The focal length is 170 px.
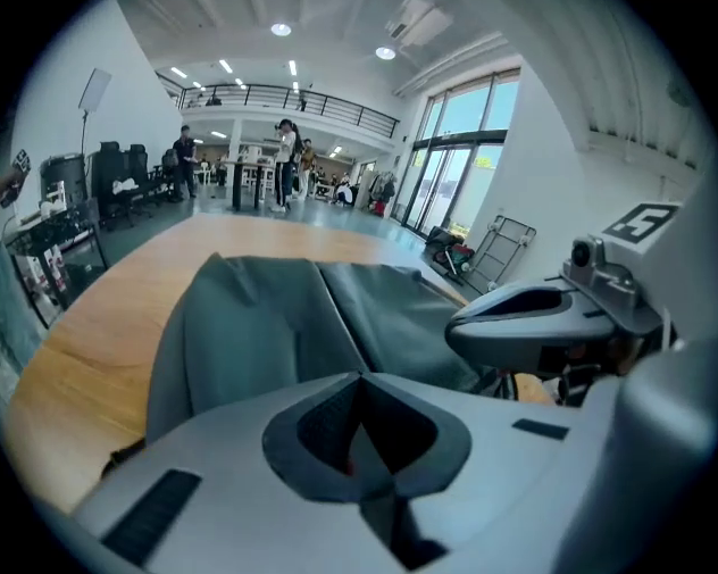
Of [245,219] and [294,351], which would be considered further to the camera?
[245,219]

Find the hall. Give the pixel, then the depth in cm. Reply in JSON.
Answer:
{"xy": [285, 152], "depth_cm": 219.2}

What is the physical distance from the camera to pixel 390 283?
303mm

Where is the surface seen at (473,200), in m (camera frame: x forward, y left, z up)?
(2.791, -2.239, 1.702)

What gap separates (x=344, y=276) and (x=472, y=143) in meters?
4.467

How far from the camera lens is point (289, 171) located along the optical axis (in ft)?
7.977

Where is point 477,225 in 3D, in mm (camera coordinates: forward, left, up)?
(2419, -1965, 1021)

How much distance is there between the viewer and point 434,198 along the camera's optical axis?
3.805 m

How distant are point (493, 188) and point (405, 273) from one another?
10.255 feet

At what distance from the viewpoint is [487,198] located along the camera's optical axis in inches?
87.48

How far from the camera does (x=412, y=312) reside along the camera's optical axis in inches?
10.45

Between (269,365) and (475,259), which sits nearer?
(269,365)

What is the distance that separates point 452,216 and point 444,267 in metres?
1.563

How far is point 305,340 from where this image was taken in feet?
0.581

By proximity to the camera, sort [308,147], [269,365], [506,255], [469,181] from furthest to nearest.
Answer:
[308,147], [469,181], [506,255], [269,365]

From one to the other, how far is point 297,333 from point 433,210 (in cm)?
456.9

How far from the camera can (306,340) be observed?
177mm

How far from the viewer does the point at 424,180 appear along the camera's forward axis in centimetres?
409.3
